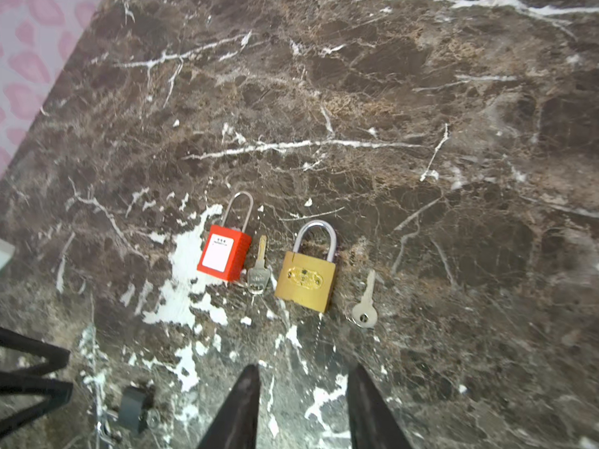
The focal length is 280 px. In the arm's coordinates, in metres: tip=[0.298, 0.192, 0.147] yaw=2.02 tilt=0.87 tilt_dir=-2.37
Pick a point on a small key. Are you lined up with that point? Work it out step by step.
Small key: pixel (364, 314)
Where the gripper would land if lowered straight down: (361, 350)
Gap right in the picture ≈ 0.005 m
Gap up in the picture ≈ 0.025 m
Picture right, in the arm's axes = (cos(yaw), sin(yaw)) = (cos(2.02), sin(2.02)) = (-0.434, 0.901)
Picture up, in the arm's axes = (-sin(yaw), cos(yaw)) = (-0.901, -0.434)
Move = gap right * picture right + gap up * picture up = 0.005 * (-0.434, 0.901) + 0.025 * (-0.901, -0.434) = (-0.025, -0.006) m
New position = tip + move = (0.298, 0.192) + (-0.025, -0.006) = (0.273, 0.186) m
Length of the move = sqrt((-0.025)^2 + (-0.006)^2) = 0.026 m
Lined up (within 0.02 m)? 0.026 >= 0.02, so no
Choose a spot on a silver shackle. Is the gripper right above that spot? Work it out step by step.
Silver shackle: pixel (323, 224)
Where the gripper would land if lowered straight down: (361, 350)
Gap right in the picture ≈ -0.024 m
Gap up in the picture ≈ 0.098 m
Picture right, in the arm's axes = (cos(yaw), sin(yaw)) = (cos(2.02), sin(2.02)) = (-0.434, 0.901)
Picture up, in the arm's axes = (-sin(yaw), cos(yaw)) = (-0.901, -0.434)
Move = gap right * picture right + gap up * picture up = -0.024 * (-0.434, 0.901) + 0.098 * (-0.901, -0.434) = (-0.078, -0.064) m
New position = tip + move = (0.298, 0.192) + (-0.078, -0.064) = (0.220, 0.128) m
Length of the move = sqrt((-0.078)^2 + (-0.064)^2) = 0.101 m
Lined up (within 0.02 m)? 0.101 >= 0.02, so no
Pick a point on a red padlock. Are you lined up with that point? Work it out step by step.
Red padlock: pixel (222, 259)
Where the gripper would land if lowered straight down: (361, 350)
Gap right in the picture ≈ -0.121 m
Gap up in the picture ≈ 0.074 m
Picture right, in the arm's axes = (cos(yaw), sin(yaw)) = (cos(2.02), sin(2.02)) = (-0.434, 0.901)
Picture up, in the arm's axes = (-sin(yaw), cos(yaw)) = (-0.901, -0.434)
Move = gap right * picture right + gap up * picture up = -0.121 * (-0.434, 0.901) + 0.074 * (-0.901, -0.434) = (-0.014, -0.141) m
New position = tip + move = (0.298, 0.192) + (-0.014, -0.141) = (0.284, 0.051) m
Length of the move = sqrt((-0.014)^2 + (-0.141)^2) = 0.142 m
Lined up (within 0.02 m)? 0.142 >= 0.02, so no
